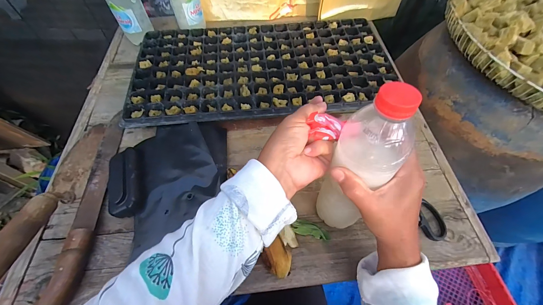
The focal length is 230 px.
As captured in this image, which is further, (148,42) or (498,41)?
(148,42)

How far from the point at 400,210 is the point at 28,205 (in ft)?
1.449

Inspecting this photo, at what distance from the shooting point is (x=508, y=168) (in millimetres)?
472

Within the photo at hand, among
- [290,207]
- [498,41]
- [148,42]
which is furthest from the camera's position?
[148,42]

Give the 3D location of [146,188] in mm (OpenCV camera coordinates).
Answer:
(-190, 55, 354)

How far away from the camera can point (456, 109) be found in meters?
0.468

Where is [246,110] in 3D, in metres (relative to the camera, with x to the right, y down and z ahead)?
(-0.046, -0.074, 0.416)

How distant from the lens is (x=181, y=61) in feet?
1.593

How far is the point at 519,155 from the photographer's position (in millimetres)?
445

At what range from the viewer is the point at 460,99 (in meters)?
0.460

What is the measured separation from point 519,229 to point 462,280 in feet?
1.008

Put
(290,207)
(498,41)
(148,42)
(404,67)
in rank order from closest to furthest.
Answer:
(290,207) < (498,41) < (148,42) < (404,67)

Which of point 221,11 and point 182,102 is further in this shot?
point 221,11

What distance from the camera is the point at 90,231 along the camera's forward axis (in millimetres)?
322

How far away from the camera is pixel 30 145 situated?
107.4cm

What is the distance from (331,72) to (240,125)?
213mm

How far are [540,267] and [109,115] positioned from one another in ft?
5.848

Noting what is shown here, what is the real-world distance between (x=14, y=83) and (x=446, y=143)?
4.693 ft

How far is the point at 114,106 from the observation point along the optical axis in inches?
18.00

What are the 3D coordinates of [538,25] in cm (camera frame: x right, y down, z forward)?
(44.9, -21.4, 39.0)

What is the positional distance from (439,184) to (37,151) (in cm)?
149.4

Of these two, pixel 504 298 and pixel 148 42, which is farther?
pixel 504 298

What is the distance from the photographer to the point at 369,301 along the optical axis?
0.855 ft
